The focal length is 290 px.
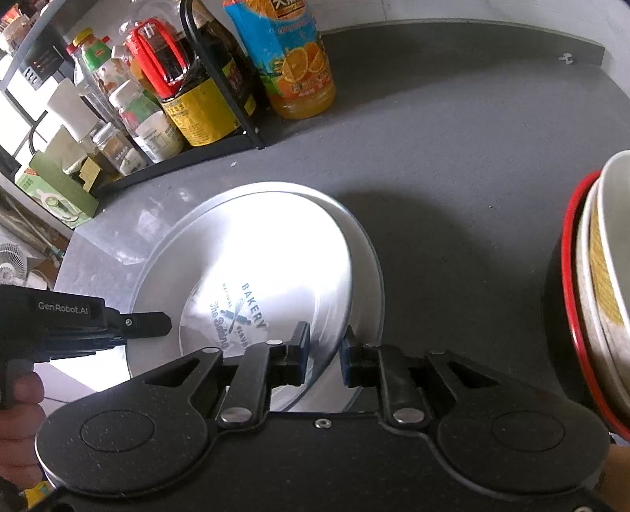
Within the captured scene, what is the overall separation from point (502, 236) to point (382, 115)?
18.2 cm

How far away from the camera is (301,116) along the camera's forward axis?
313 millimetres

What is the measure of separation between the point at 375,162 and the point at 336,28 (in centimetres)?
27.3

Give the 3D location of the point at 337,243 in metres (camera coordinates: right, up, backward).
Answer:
(0.008, 0.009, -0.152)

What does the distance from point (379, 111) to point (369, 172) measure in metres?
0.10

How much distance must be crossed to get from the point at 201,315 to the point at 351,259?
0.12 meters

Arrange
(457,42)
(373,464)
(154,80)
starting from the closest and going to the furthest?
(373,464)
(154,80)
(457,42)

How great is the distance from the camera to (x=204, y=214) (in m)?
0.20

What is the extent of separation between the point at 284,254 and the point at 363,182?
0.11 metres

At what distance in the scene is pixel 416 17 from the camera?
306mm

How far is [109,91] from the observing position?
0.27 meters

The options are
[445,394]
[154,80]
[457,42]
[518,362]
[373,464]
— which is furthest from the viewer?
[457,42]

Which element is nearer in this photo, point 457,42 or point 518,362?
point 518,362

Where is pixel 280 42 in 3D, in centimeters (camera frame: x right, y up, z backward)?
(-4.1, 21.0, -22.3)

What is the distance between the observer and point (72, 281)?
33.5 centimetres

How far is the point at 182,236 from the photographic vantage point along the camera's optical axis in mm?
204

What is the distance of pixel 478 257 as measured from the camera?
19.2cm

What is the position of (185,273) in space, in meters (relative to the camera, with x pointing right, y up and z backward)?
(-0.105, -0.010, -0.207)

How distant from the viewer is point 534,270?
0.17m

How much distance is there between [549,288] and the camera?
0.539ft

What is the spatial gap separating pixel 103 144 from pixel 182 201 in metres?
0.17

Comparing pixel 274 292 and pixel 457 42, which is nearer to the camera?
pixel 274 292
